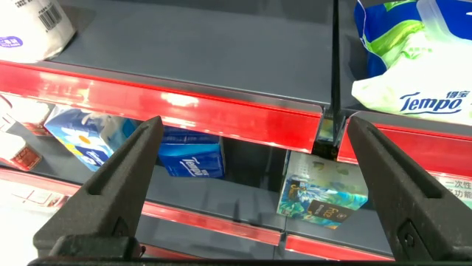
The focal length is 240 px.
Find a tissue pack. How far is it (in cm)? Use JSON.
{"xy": [323, 194], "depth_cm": 43.1}
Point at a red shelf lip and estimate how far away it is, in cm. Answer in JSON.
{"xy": [300, 244], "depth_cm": 55.2}
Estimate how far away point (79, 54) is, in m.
0.278
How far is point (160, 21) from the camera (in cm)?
30.2
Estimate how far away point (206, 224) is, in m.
0.597
